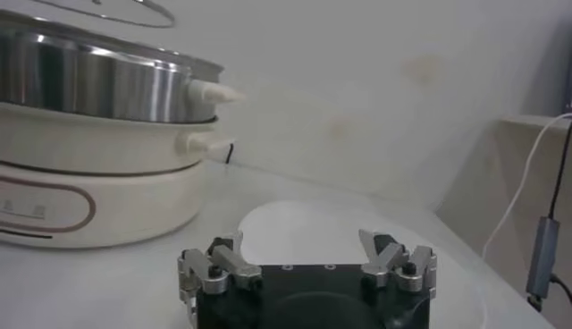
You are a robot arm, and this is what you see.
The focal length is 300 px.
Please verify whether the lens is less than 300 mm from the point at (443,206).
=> No
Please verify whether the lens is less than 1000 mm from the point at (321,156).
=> Yes
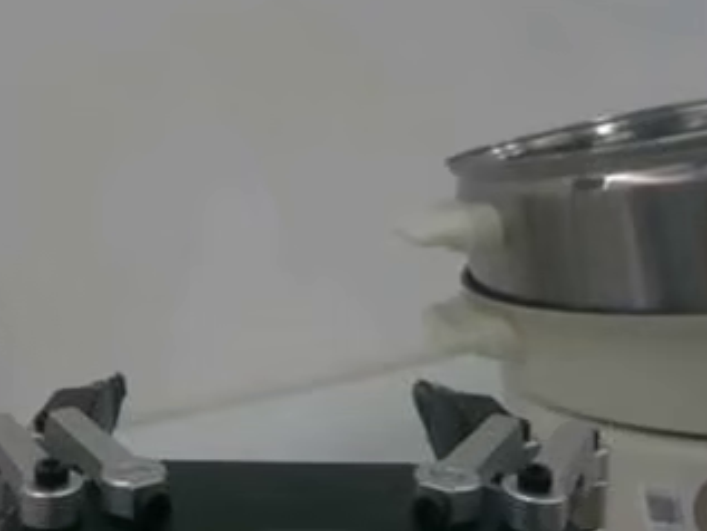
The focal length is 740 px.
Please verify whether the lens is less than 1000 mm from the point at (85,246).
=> Yes
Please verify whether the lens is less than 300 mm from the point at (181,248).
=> No
